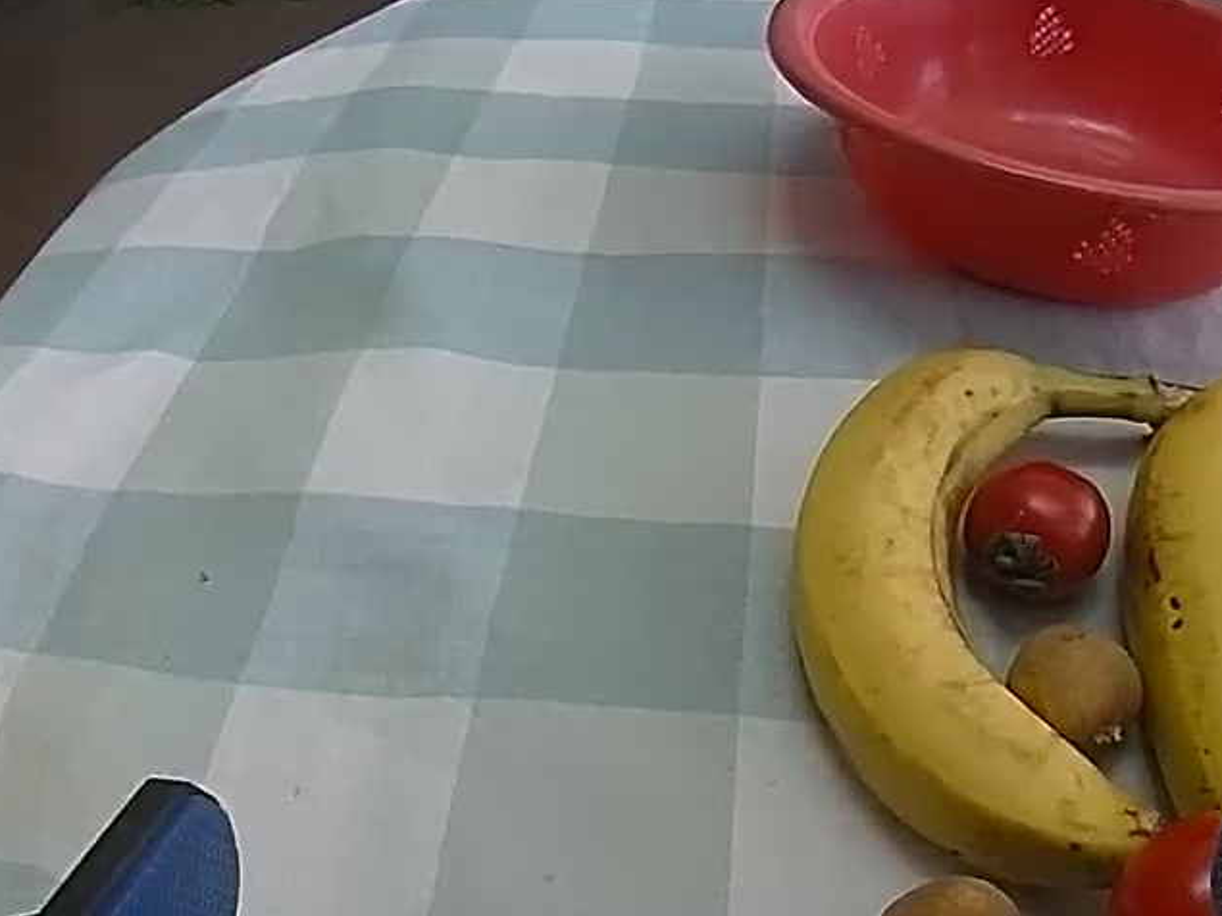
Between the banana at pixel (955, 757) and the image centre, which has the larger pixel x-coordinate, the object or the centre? the object
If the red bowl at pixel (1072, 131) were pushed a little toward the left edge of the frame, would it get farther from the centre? no
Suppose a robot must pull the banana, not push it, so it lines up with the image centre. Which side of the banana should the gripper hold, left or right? left
